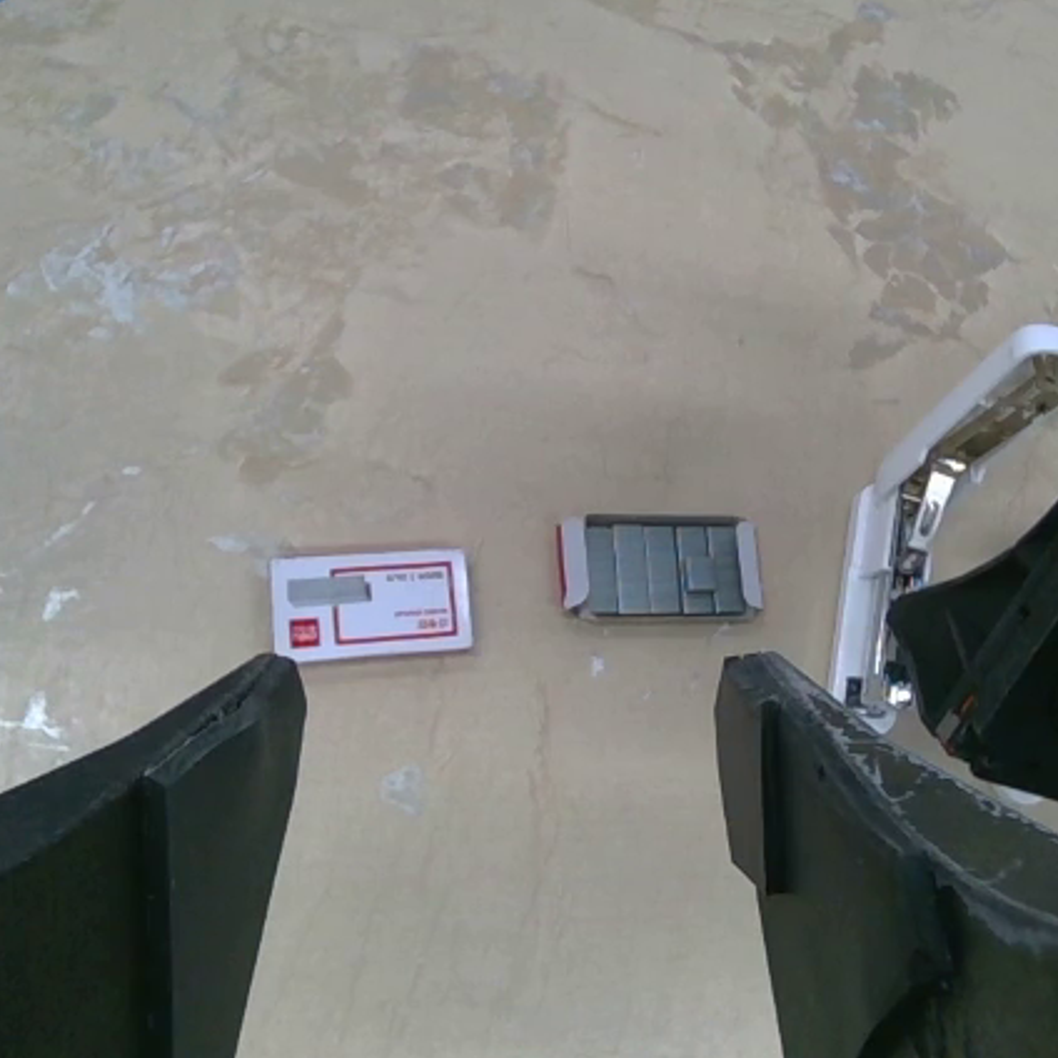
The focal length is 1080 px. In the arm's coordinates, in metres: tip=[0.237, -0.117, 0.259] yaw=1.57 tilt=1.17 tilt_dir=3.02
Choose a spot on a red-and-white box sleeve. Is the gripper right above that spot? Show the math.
Red-and-white box sleeve: pixel (375, 605)
Spot straight below the gripper: (355, 781)
Offset right in the picture ≈ 0.001 m
Offset up in the picture ≈ 0.059 m
Picture right, in the arm's axes = (cos(yaw), sin(yaw)) = (cos(1.57), sin(1.57)) = (0.001, 1.000)
Picture up, in the arm's axes = (-sin(yaw), cos(yaw)) = (-1.000, 0.001)
Move = offset right × picture right + offset up × picture up = 0.001 × (0.001, 1.000) + 0.059 × (-1.000, 0.001) = (-0.059, 0.001) m
Target = tip + move = (0.237, -0.117) + (-0.059, 0.001) = (0.178, -0.116) m
Length of the move = √((-0.059)² + 0.001²) = 0.059 m
Lined up (within 0.02 m)? 0.059 ≥ 0.02, so no
